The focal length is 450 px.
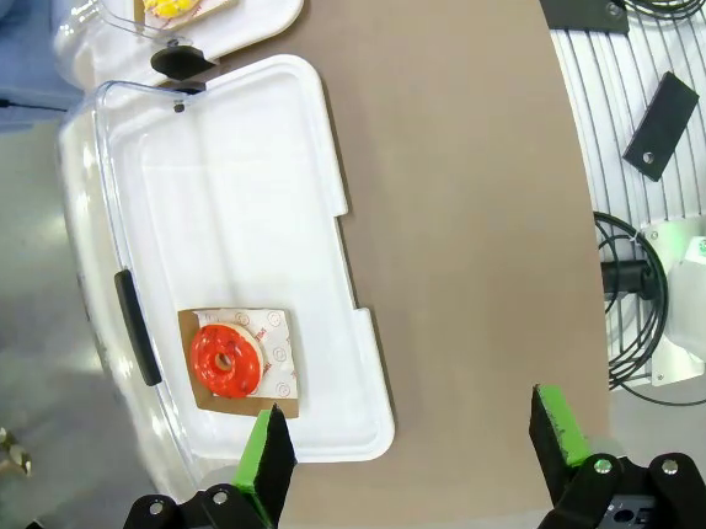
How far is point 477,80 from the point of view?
41.1cm

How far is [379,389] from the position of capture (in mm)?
469

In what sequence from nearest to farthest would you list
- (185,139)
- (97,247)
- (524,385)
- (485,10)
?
1. (97,247)
2. (485,10)
3. (524,385)
4. (185,139)

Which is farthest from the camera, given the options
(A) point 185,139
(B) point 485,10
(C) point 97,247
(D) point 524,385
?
(A) point 185,139

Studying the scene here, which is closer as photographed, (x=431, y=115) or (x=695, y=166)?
(x=431, y=115)

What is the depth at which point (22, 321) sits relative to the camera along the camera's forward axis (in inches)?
74.74

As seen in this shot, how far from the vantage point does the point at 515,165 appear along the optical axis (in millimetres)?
417

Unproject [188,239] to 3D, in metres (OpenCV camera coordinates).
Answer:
(-0.198, -0.031, 0.513)

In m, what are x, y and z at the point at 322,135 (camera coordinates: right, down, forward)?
(-0.031, -0.129, 0.433)

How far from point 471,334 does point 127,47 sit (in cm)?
55.9

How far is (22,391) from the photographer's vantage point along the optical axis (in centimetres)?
203.1

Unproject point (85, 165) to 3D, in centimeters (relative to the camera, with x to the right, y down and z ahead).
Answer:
(-22.6, -8.5, 32.4)

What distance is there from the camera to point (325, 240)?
47.1cm

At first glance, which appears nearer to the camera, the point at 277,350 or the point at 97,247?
the point at 97,247

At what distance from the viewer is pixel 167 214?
0.514 meters

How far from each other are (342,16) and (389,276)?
0.942 ft

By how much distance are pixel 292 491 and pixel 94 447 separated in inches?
78.91

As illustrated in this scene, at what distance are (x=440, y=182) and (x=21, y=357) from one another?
2545 mm

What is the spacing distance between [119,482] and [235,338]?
2.113 metres

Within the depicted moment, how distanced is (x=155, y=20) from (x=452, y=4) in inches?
13.81

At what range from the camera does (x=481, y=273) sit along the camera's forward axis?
0.444m

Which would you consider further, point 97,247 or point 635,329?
point 635,329

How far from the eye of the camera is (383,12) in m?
0.420
